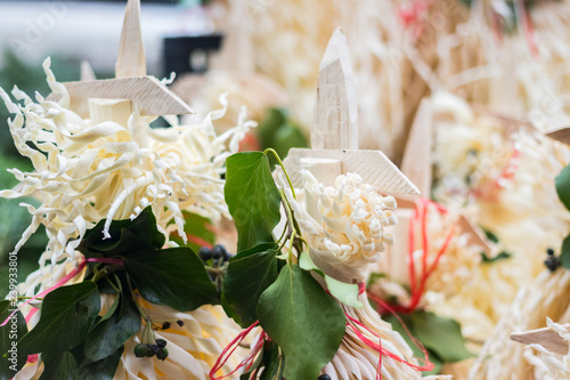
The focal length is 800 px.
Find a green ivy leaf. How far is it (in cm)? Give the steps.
Location: (252, 197)
Edges: (246, 152), (258, 244)
Size in the image = √((258 − 246)² + (244 − 152)²) = 93 px
Real size ≈ 5.2 cm
Depth = focal length × real size ÷ size in the image = 800 × 5.2 ÷ 93 = 44.7 cm
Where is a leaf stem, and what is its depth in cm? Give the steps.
Location: (283, 168)
Edges: (270, 148), (295, 199)
Size in the image = √((295 − 270)² + (199 − 148)²) = 57 px
Real size ≈ 3.0 cm
Depth = focal length × real size ÷ size in the image = 800 × 3.0 ÷ 57 = 42.1 cm
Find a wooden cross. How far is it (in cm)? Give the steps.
Location: (342, 131)
Edges: (333, 33), (377, 191)
Size in the image = √((377 − 333)² + (191 − 33)²) = 164 px
Real size ≈ 9.3 cm
Depth = focal length × real size ÷ size in the image = 800 × 9.3 ÷ 164 = 45.4 cm
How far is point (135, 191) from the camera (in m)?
0.448
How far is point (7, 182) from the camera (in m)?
0.585
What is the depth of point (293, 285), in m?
0.419
